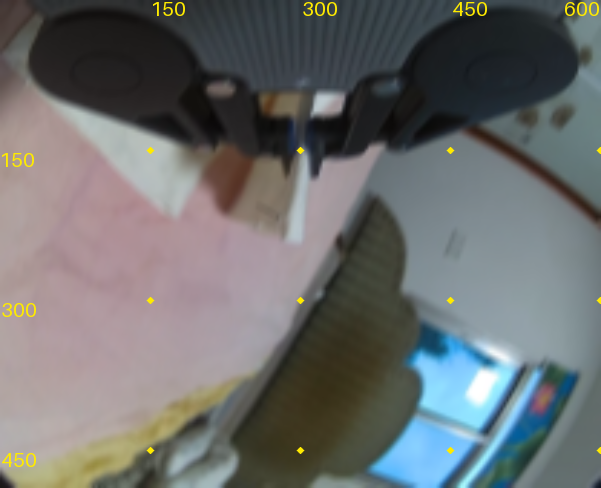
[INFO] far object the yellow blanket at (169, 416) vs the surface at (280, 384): the surface at (280, 384)
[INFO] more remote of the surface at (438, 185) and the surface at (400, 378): the surface at (438, 185)
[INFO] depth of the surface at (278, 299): 0.52 metres
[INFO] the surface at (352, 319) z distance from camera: 1.34 metres
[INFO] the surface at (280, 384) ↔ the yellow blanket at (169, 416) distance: 1.11 metres
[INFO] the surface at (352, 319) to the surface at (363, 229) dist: 0.46 metres
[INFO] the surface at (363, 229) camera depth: 1.44 metres
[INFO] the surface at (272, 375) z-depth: 1.32 metres
